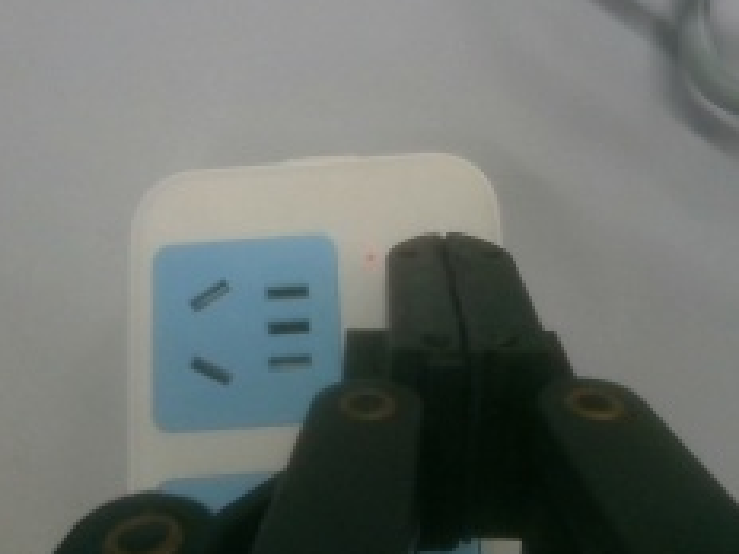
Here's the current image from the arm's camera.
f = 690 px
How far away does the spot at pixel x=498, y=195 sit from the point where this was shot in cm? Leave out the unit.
16.2
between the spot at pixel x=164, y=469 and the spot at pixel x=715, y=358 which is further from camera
spot at pixel x=715, y=358
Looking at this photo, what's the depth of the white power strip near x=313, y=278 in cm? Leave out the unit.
12.9
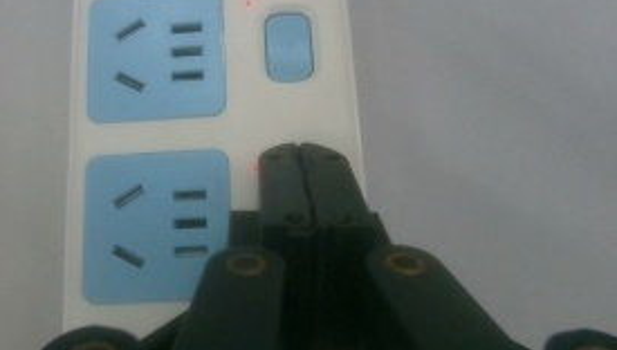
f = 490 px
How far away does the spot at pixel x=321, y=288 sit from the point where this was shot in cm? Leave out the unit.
8.0
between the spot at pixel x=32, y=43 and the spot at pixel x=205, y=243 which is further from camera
spot at pixel x=32, y=43
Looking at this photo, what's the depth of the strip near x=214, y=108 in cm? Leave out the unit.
11.5
